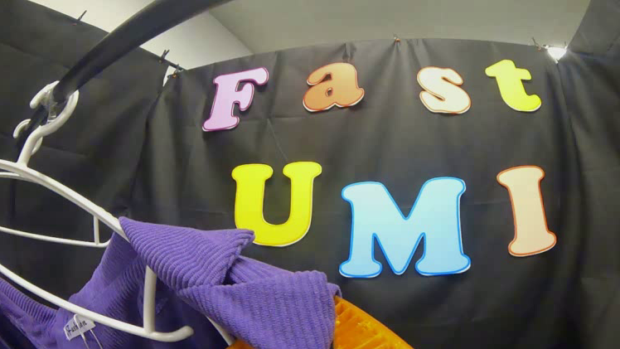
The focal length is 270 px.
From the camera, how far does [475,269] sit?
589mm

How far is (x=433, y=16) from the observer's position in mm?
2250

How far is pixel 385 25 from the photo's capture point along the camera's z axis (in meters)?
2.58

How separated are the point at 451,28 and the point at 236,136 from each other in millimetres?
2946

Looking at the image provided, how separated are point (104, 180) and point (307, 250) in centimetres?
106.2

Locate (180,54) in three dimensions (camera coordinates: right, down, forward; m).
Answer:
(-1.208, -1.252, 2.020)

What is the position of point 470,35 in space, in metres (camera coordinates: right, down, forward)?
(1.921, -1.902, 2.363)

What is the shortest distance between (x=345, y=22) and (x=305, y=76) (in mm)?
2320

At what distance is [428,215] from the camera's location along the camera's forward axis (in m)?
0.69

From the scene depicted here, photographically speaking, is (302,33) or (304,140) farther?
(302,33)

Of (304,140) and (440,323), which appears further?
(304,140)

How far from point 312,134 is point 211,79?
683 mm

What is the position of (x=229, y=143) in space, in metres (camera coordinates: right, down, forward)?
(-0.324, -0.138, 1.024)

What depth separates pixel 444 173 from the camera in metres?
0.72

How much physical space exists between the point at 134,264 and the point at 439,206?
0.73 metres

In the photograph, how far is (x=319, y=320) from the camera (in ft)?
0.34

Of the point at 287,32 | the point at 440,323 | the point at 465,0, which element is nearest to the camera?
the point at 440,323

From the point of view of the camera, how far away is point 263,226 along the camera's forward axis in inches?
34.65

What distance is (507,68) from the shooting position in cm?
75.3

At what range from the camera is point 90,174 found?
956 mm

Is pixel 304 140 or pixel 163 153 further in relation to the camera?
pixel 163 153

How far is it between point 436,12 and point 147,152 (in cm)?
307.0

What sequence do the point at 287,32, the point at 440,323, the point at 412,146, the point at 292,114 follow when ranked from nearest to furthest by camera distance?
the point at 440,323 → the point at 412,146 → the point at 292,114 → the point at 287,32
